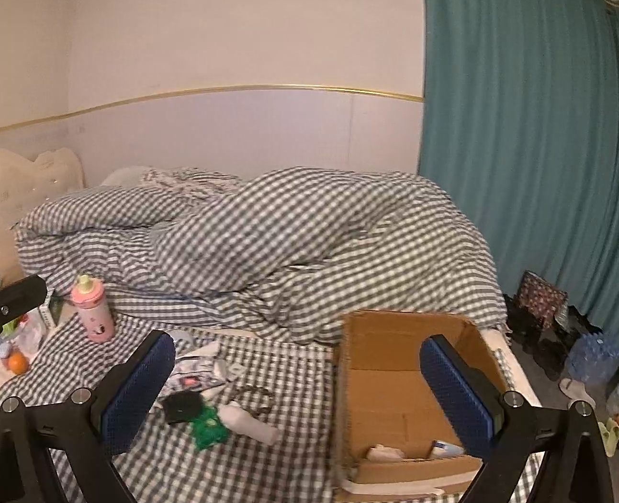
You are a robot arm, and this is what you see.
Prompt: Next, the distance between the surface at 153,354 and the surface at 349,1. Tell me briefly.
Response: 1.477 metres

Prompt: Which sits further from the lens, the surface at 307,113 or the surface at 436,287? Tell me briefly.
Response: The surface at 307,113, I'd say.

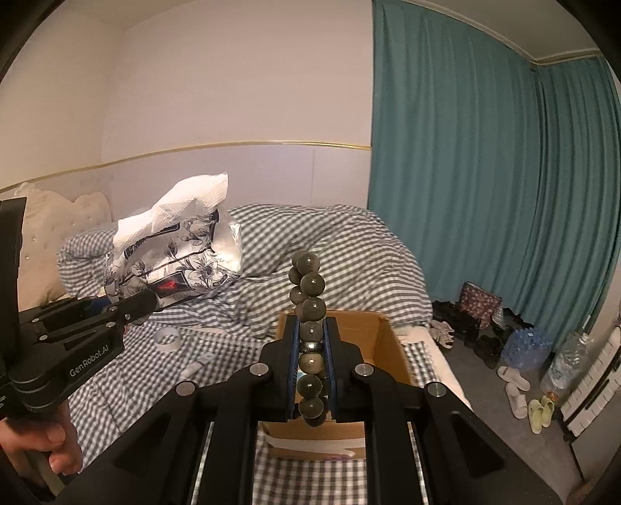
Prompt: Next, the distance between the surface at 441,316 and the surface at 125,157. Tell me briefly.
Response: 2.680 metres

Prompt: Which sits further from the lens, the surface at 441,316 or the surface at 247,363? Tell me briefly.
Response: The surface at 441,316, I'd say.

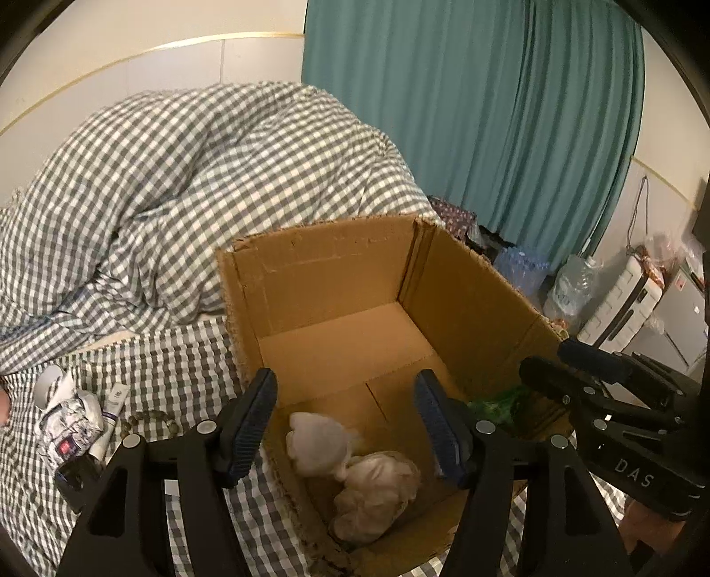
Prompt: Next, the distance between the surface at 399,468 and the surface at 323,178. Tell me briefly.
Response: 0.346 metres

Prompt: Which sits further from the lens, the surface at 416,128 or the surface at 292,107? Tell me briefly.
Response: The surface at 416,128, I'd say.

